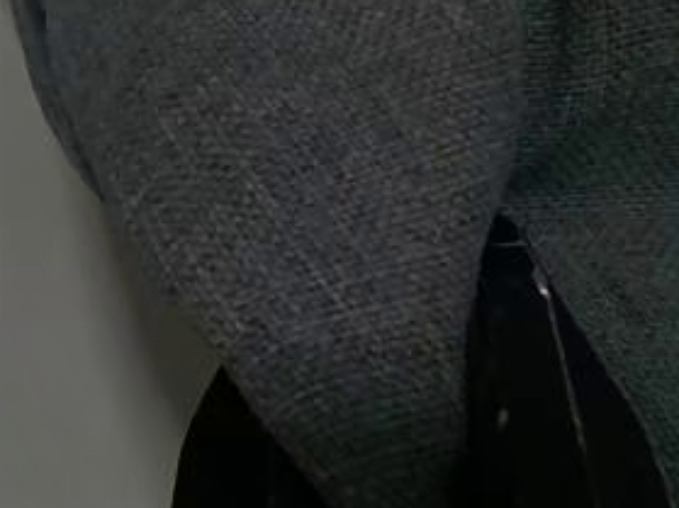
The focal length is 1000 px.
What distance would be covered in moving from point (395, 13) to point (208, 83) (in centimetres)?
1.9

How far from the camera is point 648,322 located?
0.104m

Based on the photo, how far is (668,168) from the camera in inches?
4.36

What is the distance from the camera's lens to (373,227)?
8.1 centimetres

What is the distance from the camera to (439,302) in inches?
3.12

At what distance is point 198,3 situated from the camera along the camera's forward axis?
100 millimetres

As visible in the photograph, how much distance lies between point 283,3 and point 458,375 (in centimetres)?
4.1

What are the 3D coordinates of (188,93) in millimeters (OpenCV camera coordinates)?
(-14, -15, 92)

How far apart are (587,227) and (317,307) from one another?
45 millimetres

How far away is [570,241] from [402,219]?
0.111 feet

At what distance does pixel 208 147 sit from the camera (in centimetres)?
8.7

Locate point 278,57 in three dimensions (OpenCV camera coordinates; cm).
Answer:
(-0.6, -1.8, 9.2)

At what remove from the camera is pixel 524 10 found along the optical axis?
0.103 m

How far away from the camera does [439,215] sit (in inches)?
3.27

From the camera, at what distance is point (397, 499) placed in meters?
0.076

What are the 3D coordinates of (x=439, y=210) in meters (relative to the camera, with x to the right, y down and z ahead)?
(0.008, -0.004, 0.083)
